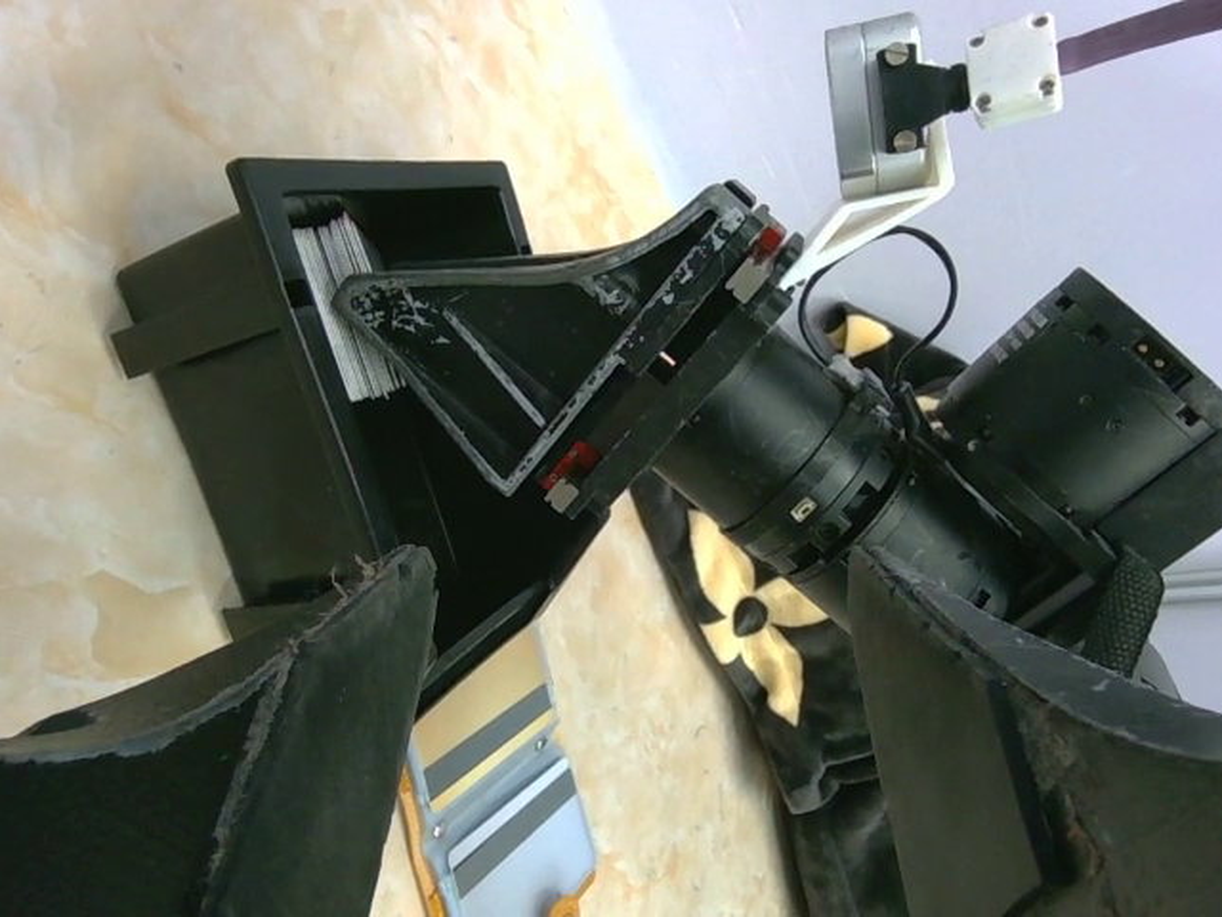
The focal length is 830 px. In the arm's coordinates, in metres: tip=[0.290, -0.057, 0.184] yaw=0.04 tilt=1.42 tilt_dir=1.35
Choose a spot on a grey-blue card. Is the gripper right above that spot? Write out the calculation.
Grey-blue card: at (526, 831)
Going straight down, the gripper lands at: (106, 646)
Gap right in the image ≈ 0.191 m
Gap up in the image ≈ -0.050 m
Image right, in the arm's axes = (cos(yaw), sin(yaw)) = (cos(0.04), sin(0.04)) = (0.999, 0.040)
Image up, in the arm's axes = (-sin(yaw), cos(yaw)) = (-0.040, 0.999)
Move = gap right × image right + gap up × image up = 0.191 × (0.999, 0.040) + (-0.050) × (-0.040, 0.999) = (0.193, -0.042) m
New position = tip + move = (0.290, -0.057) + (0.193, -0.042) = (0.483, -0.099) m
Length of the move = √(0.193² + (-0.042)²) = 0.198 m
Lined up (within 0.02 m)? 0.198 ≥ 0.02, so no
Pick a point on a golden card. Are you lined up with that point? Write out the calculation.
Golden card: at (474, 717)
Going straight down, the gripper lands at: (106, 646)
Gap right in the image ≈ 0.148 m
Gap up in the image ≈ -0.006 m
Image right, in the arm's axes = (cos(yaw), sin(yaw)) = (cos(0.04), sin(0.04)) = (0.999, 0.040)
Image up, in the arm's axes = (-sin(yaw), cos(yaw)) = (-0.040, 0.999)
Move = gap right × image right + gap up × image up = 0.148 × (0.999, 0.040) + (-0.006) × (-0.040, 0.999) = (0.148, 0.000) m
New position = tip + move = (0.290, -0.057) + (0.148, 0.000) = (0.438, -0.057) m
Length of the move = √(0.148² + 0.000²) = 0.148 m
Lined up (within 0.02 m)? 0.148 ≥ 0.02, so no
